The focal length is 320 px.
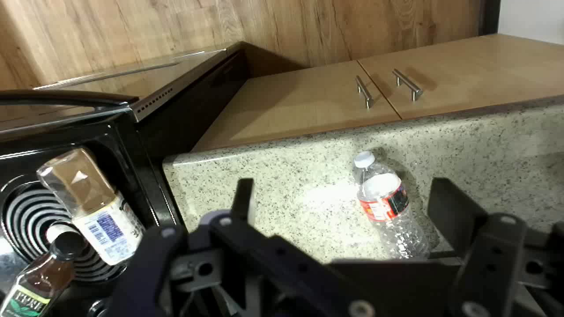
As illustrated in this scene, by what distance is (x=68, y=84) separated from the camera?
4.274 feet

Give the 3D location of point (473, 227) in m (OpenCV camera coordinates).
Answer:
(0.074, 0.027, 0.127)

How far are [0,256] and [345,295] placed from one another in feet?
2.37

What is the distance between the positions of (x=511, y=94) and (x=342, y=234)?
395 millimetres

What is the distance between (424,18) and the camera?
1.16 meters

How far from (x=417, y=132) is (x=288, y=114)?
1.062 feet

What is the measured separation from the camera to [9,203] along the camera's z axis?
505 mm

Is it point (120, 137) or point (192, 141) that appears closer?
point (120, 137)

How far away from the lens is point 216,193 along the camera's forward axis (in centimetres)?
53.9

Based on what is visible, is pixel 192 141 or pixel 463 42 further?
pixel 463 42

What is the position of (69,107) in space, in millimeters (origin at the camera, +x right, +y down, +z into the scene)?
(-343, -83, 517)

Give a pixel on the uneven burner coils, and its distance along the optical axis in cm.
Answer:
(24, 215), 50.7 cm

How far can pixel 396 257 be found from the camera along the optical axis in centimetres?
49.8

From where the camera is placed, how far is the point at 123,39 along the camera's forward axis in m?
1.29

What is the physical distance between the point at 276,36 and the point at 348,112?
0.71 meters

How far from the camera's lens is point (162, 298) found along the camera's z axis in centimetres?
8.1

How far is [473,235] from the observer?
0.13m

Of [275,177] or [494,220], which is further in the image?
[275,177]

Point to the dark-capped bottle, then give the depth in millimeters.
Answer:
(44, 279), 483 millimeters
